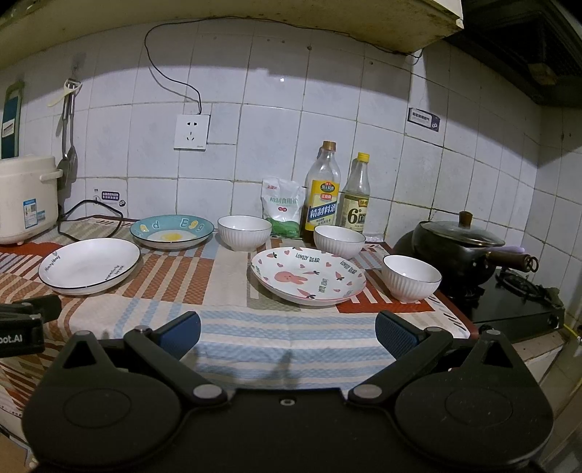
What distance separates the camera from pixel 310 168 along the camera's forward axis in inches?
27.22

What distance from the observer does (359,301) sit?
0.448 m

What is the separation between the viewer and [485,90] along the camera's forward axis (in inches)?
24.77

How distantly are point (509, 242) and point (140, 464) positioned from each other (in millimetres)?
1293

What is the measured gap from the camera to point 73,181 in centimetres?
60.4

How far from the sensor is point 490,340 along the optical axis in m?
0.070

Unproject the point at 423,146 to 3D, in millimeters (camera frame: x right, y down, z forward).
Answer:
(410, -319, 696)

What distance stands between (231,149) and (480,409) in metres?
0.702

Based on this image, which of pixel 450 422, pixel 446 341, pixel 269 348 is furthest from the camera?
pixel 269 348

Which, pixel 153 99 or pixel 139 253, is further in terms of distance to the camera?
pixel 153 99

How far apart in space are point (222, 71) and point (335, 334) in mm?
649

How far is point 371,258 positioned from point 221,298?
403 mm

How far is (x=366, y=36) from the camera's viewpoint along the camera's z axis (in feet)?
1.730

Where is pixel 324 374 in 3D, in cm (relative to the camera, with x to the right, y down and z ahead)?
(5.0, 16.3, 33.7)

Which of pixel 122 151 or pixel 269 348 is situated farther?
pixel 122 151

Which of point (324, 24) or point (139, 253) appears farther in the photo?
point (324, 24)

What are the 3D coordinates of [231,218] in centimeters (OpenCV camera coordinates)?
(-12.9, -7.8, 61.6)

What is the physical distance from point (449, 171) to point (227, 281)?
0.751 meters

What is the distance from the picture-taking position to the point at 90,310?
30.9 centimetres

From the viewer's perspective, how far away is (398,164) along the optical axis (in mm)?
710

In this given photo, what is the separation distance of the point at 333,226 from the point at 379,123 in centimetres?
33.0

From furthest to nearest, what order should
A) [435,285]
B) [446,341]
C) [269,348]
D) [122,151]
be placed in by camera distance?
[122,151] → [435,285] → [269,348] → [446,341]

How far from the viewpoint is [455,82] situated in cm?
61.9
